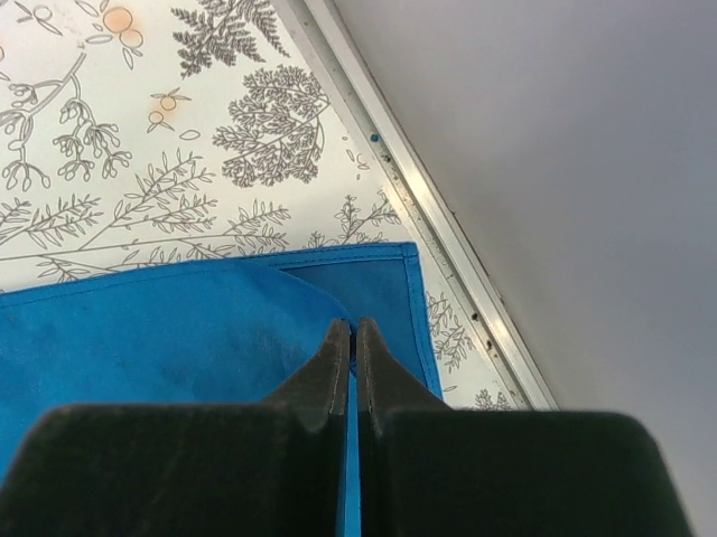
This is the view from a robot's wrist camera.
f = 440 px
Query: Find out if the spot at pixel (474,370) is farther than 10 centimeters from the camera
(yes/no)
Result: yes
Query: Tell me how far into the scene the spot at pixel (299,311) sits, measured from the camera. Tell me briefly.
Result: Roughly 21.4 centimeters.
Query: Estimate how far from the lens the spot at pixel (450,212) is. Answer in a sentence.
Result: That's 25.2 centimeters.
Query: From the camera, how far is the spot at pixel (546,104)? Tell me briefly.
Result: Roughly 17.4 centimeters from the viewpoint.
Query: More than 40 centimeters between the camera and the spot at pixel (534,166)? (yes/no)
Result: no
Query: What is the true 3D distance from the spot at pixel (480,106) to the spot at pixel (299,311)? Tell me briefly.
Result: Close to 13.0 centimeters.
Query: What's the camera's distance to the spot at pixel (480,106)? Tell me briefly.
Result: Roughly 20.7 centimeters.
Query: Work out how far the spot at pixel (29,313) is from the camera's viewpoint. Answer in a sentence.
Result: I'd say 18.6 centimeters.
